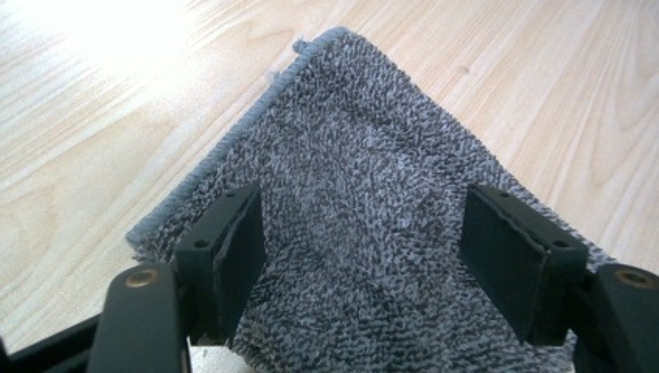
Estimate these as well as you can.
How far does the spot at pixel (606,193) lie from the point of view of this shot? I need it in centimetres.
15.2 cm or so.
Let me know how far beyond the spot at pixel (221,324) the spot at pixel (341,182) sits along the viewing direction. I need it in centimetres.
Looks like 5.4 cm.
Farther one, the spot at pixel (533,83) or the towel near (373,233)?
the spot at pixel (533,83)
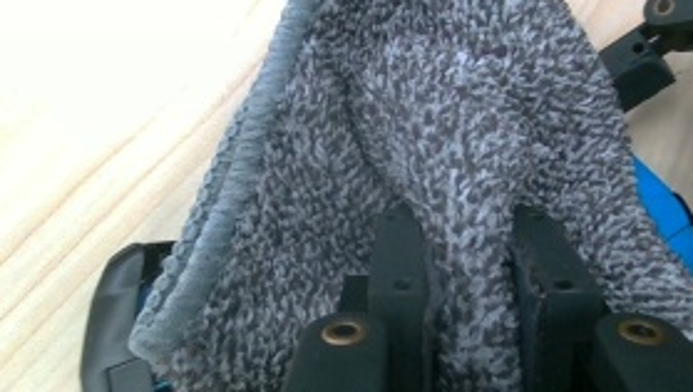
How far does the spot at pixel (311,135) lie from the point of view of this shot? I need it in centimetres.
9.9 cm or so.
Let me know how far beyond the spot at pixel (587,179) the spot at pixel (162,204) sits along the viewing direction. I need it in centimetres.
Looks like 8.2 cm.
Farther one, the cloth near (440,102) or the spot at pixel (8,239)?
the spot at pixel (8,239)
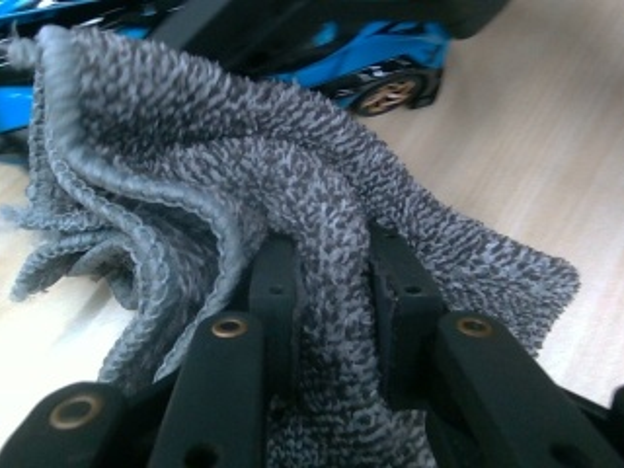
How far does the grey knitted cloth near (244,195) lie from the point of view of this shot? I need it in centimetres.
8.7 cm or so.
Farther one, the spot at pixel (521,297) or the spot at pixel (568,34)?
the spot at pixel (568,34)
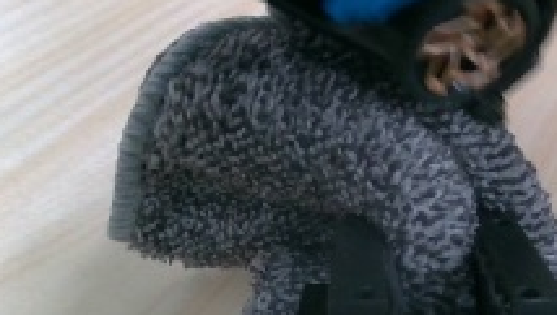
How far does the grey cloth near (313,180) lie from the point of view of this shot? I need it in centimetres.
9.3 cm or so.
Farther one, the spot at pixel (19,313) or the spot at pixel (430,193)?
the spot at pixel (19,313)
